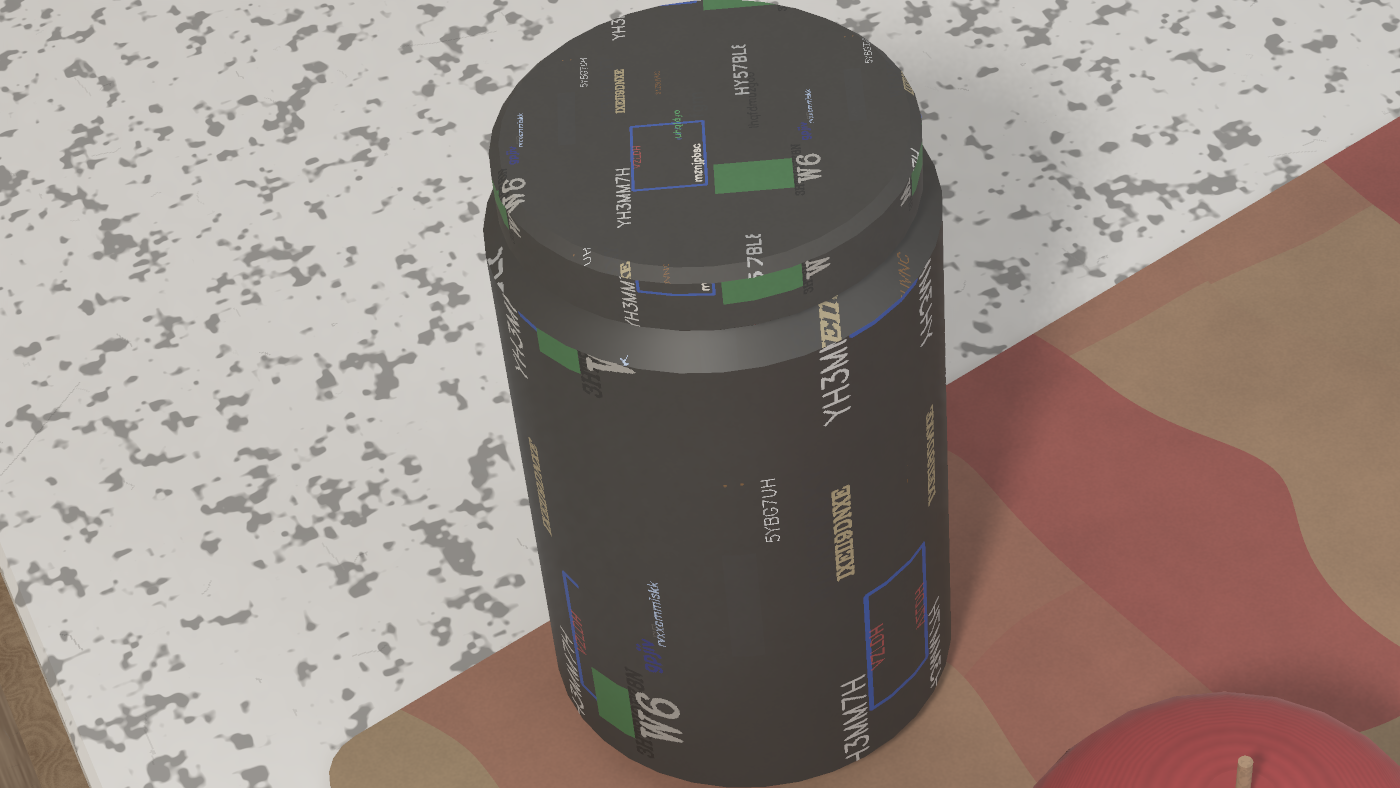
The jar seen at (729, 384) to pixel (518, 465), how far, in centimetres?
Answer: They're about 16.8 cm apart.
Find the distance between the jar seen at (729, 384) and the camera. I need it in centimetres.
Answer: Estimated at 49.2 cm.
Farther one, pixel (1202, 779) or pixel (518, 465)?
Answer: That's pixel (518, 465).
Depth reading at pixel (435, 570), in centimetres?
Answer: The camera is 63.2 cm from pixel (435, 570).
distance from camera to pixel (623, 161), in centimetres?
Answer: 50.0 cm, roughly.
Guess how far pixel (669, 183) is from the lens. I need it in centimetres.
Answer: Estimated at 49.5 cm.
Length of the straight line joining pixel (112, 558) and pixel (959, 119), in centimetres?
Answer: About 24.2 cm apart.
